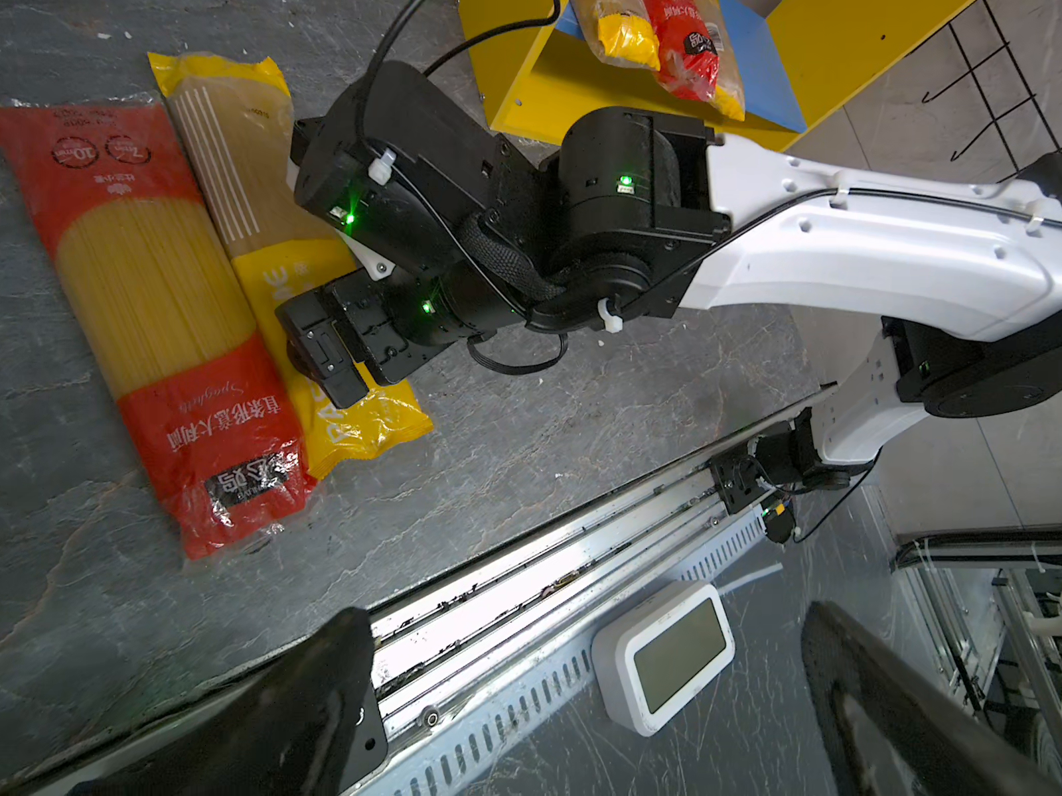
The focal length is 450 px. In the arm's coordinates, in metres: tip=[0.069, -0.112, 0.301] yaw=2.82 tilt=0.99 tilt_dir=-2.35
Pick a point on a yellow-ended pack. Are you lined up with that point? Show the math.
Yellow-ended pack: pixel (226, 97)
Where the gripper would land if it went straight down: (359, 590)
Gap right in the image: about -0.150 m
Gap up in the image: about 0.319 m
Image right, in the arm's axes = (cos(yaw), sin(yaw)) = (cos(2.82), sin(2.82)) = (-0.949, 0.316)
Image up, in the arm's axes = (-sin(yaw), cos(yaw)) = (-0.316, -0.949)
Move = gap right * image right + gap up * image up = -0.150 * (-0.949, 0.316) + 0.319 * (-0.316, -0.949) = (0.042, -0.350) m
Target = tip + move = (0.069, -0.112) + (0.042, -0.350) = (0.111, -0.462) m
Distance to move = sqrt(0.042^2 + (-0.350)^2) = 0.353 m
Lined up (within 0.02 m)? 0.353 >= 0.02, so no
